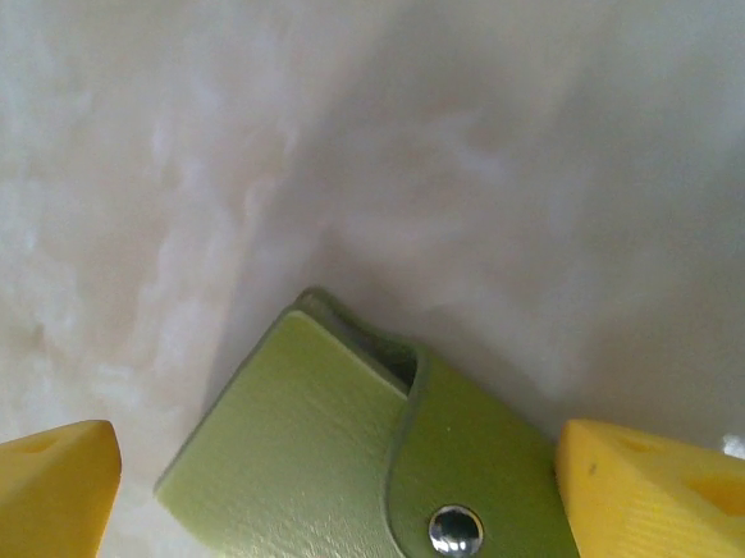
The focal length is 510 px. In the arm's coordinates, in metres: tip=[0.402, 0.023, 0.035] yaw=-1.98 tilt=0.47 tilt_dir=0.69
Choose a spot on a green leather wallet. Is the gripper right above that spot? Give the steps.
Green leather wallet: at (310, 469)
Where the gripper would land: (352, 428)
Error right in the image ≈ -0.008 m
Error up in the image ≈ -0.010 m
Image right, in the arm's axes = (cos(yaw), sin(yaw)) = (cos(-1.98), sin(-1.98)) = (-0.398, -0.917)
Image up, in the arm's axes = (-sin(yaw), cos(yaw)) = (0.917, -0.398)
Move = error right * image right + error up * image up = -0.008 * (-0.398, -0.917) + (-0.010) * (0.917, -0.398) = (-0.006, 0.011) m
New position = tip + move = (0.402, 0.023) + (-0.006, 0.011) = (0.396, 0.034) m
Length of the move = sqrt((-0.006)^2 + 0.011^2) = 0.013 m
Lined up (within 0.02 m)? 0.013 < 0.02, so yes
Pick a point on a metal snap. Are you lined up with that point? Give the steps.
Metal snap: at (455, 531)
Where the gripper would land: (352, 428)
Error right in the image ≈ 0.023 m
Error up in the image ≈ -0.012 m
Image right, in the arm's axes = (cos(yaw), sin(yaw)) = (cos(-1.98), sin(-1.98)) = (-0.398, -0.917)
Image up, in the arm's axes = (-sin(yaw), cos(yaw)) = (0.917, -0.398)
Move = error right * image right + error up * image up = 0.023 * (-0.398, -0.917) + (-0.012) * (0.917, -0.398) = (-0.020, -0.016) m
New position = tip + move = (0.402, 0.023) + (-0.020, -0.016) = (0.382, 0.007) m
Length of the move = sqrt((-0.020)^2 + (-0.016)^2) = 0.026 m
Lined up (within 0.02 m)? 0.026 >= 0.02, so no
